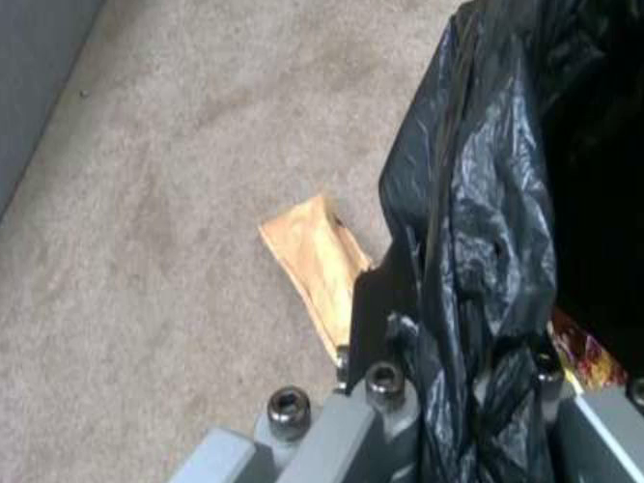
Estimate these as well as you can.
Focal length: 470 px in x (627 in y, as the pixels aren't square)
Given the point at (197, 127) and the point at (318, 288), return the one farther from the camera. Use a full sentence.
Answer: Of the pair the point at (197, 127) and the point at (318, 288), the one farther out is the point at (197, 127).
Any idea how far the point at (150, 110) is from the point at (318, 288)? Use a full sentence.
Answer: The direct distance between the point at (150, 110) and the point at (318, 288) works out to 34.8 centimeters.
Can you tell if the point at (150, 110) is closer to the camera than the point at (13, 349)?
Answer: No
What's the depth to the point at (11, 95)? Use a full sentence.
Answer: The distance from the camera to the point at (11, 95) is 58.9 centimeters.
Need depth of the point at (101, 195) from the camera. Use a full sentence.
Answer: Judging by eye, the point at (101, 195) is 58.2 centimeters from the camera.
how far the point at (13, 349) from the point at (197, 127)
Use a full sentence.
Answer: Measured in 3D, the distance from the point at (13, 349) to the point at (197, 127) is 26.9 centimeters.
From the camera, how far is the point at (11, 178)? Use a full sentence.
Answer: The distance between the lens and the point at (11, 178) is 59.7 centimeters.
